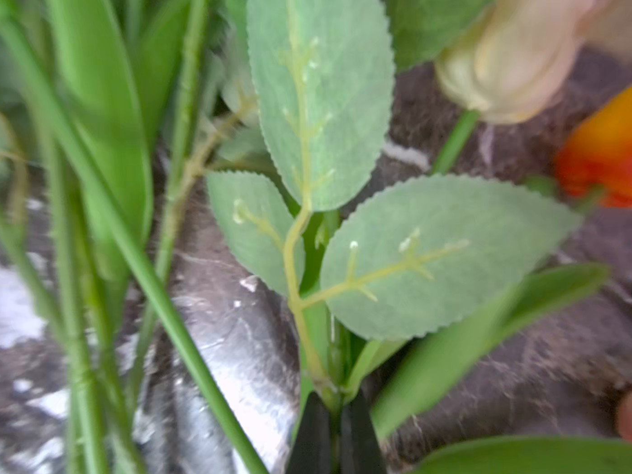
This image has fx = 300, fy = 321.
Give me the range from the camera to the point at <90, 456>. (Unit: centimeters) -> About 10.3cm from the camera.
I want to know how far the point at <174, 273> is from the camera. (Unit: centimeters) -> Its depth is about 12.3cm.
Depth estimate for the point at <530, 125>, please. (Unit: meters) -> The point at <530, 125> sits about 0.119m away.
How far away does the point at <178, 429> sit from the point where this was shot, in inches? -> Depth: 4.9in.
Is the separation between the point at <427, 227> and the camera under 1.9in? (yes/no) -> no
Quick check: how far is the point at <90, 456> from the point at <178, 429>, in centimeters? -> Just about 2.9cm.
